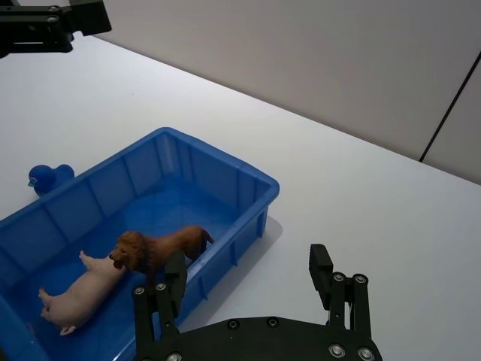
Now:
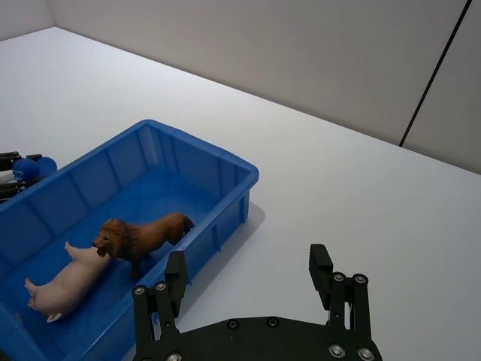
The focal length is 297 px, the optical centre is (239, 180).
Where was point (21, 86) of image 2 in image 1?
[39, 88]
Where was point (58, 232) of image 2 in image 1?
[73, 239]
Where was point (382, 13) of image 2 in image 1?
[408, 26]
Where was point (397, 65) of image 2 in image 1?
[421, 79]
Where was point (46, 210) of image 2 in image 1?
[62, 217]
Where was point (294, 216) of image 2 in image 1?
[313, 231]
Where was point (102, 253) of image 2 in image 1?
[119, 266]
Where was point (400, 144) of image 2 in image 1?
[420, 160]
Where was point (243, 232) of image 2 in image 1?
[260, 247]
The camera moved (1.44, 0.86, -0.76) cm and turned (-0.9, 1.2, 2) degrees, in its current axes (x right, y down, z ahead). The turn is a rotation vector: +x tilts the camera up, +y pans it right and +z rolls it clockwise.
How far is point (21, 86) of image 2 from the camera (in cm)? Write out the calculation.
Match in image 1: (39, 88)
Lens distortion: small
Without the rotation = (39, 88) rotated by (0.9, -1.2, -2) degrees = (26, 89)
Shift in x = 26 - 21 = 5 px, too small to triangulate
Depth ≈ 58.5 cm
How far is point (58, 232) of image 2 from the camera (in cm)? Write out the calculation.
Match in image 1: (73, 239)
Lens distortion: small
Without the rotation = (73, 239) rotated by (0.9, -1.2, -2) degrees = (67, 241)
Shift in x = 67 - 58 = 9 px, too small to triangulate
Depth ≈ 32.6 cm
